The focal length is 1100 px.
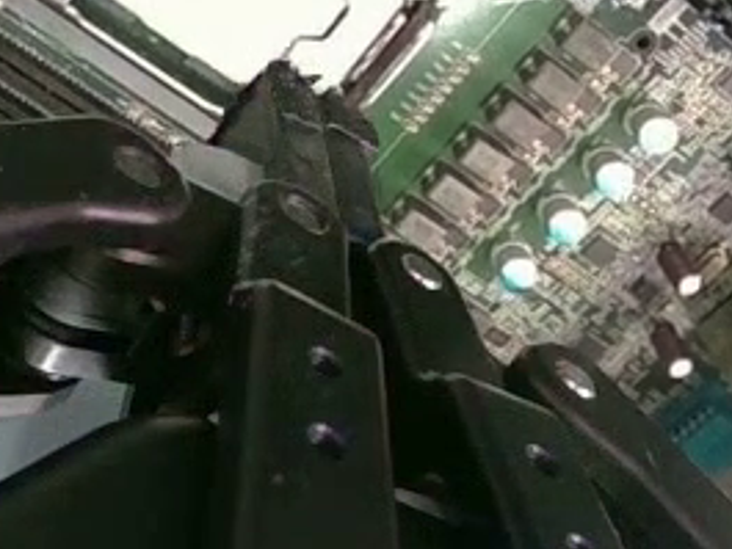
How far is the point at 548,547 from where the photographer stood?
0.278 feet

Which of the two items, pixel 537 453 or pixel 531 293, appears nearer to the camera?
pixel 537 453

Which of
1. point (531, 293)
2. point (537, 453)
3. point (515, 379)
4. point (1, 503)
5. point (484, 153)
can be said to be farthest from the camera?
point (531, 293)

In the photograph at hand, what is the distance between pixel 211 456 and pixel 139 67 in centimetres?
14.6

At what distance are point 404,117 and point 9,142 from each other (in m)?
0.140

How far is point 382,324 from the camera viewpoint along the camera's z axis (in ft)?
0.380

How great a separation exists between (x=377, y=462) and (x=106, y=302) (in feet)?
0.118

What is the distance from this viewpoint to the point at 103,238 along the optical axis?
0.102 metres

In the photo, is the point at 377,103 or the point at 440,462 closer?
the point at 440,462

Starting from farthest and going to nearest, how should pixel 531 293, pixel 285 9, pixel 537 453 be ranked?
1. pixel 531 293
2. pixel 285 9
3. pixel 537 453

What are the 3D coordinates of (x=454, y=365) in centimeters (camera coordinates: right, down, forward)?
(0.8, 0.9, 11.1)

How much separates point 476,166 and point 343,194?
9.8 cm

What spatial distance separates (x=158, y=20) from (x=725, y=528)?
0.472 feet

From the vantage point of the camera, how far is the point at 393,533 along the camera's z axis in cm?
7.9

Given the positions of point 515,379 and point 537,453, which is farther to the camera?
point 515,379

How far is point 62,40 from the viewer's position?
216 mm

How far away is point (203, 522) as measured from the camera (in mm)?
78

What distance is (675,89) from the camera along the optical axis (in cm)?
23.1

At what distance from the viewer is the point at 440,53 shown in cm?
22.4

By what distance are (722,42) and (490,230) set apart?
6.0 centimetres

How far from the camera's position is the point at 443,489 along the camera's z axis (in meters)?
0.098

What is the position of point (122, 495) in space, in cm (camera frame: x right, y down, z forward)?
(-1.7, 1.6, 7.7)

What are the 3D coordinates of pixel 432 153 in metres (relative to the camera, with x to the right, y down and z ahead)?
(0.014, -0.026, 0.236)
